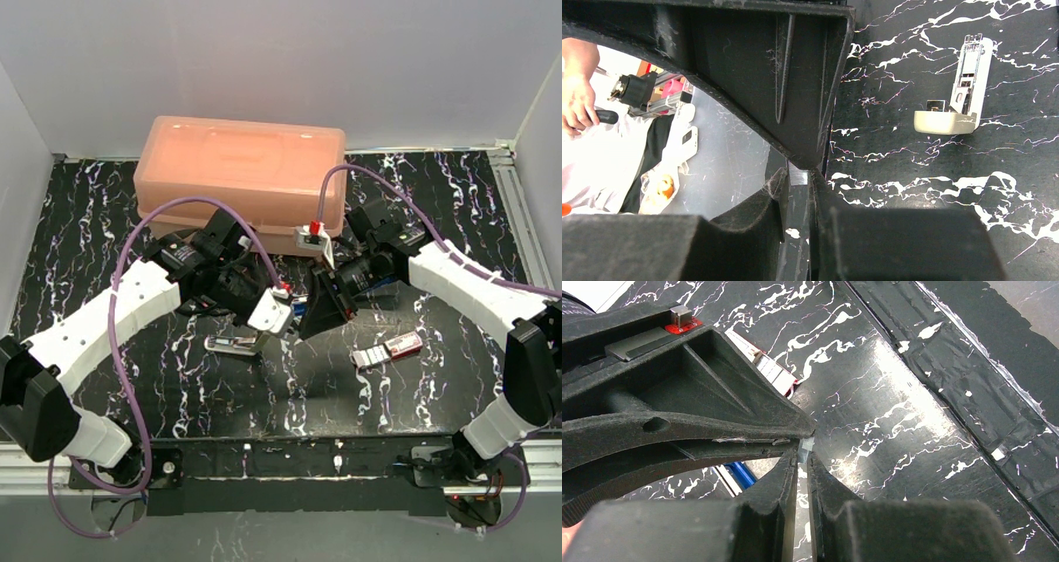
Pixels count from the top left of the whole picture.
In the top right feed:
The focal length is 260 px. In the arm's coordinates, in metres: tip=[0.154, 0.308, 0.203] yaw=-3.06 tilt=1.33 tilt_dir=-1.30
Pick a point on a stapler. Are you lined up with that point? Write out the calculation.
Stapler: pixel (961, 96)
Going straight down, the gripper lands at: (797, 173)
Offset right in the image ≈ 0.085 m
Offset up in the image ≈ 0.090 m
Image right, in the arm's axes = (cos(yaw), sin(yaw)) = (cos(-3.06), sin(-3.06)) = (-0.997, -0.082)
Image up, in the arm's axes = (-sin(yaw), cos(yaw)) = (0.082, -0.997)
Move = offset right × image right + offset up × image up = 0.085 × (-0.997, -0.082) + 0.090 × (0.082, -0.997) = (-0.077, -0.097) m
Target = tip + move = (0.154, 0.308) + (-0.077, -0.097) = (0.077, 0.211) m
Distance to move = √((-0.077)² + (-0.097)²) = 0.124 m
Lined up (within 0.02 m)? 0.124 ≥ 0.02, so no
